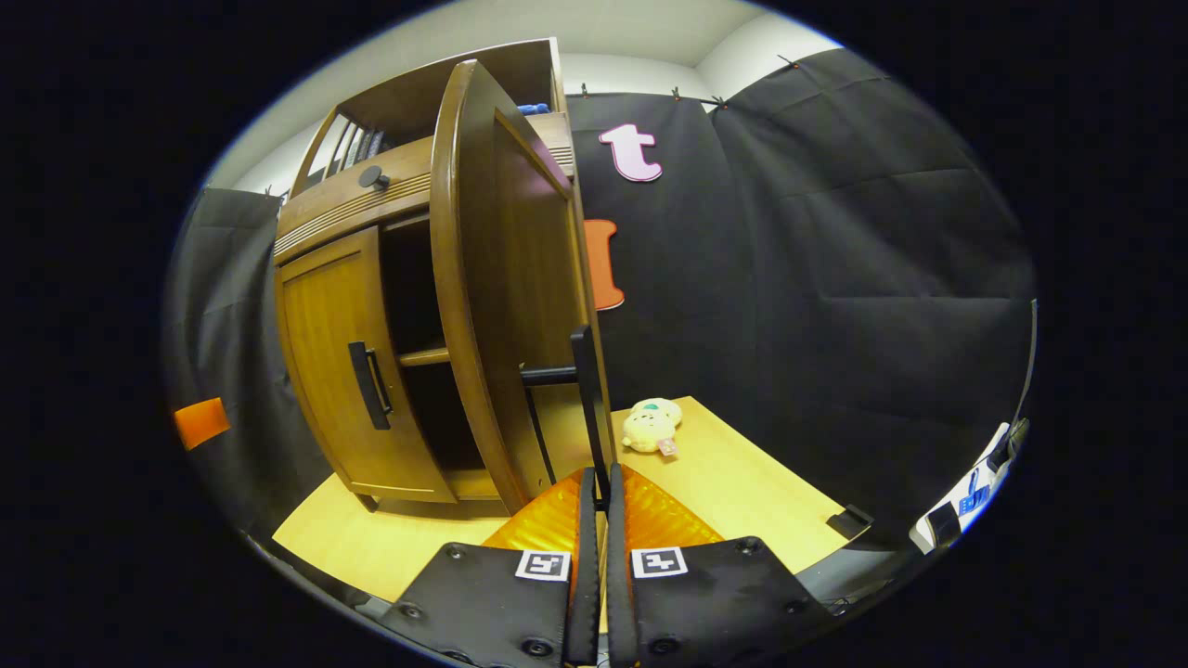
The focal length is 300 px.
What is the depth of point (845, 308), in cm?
61.4
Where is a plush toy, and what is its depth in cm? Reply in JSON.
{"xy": [651, 427], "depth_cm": 72.8}
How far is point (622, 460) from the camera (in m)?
0.711
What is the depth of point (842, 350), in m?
0.639
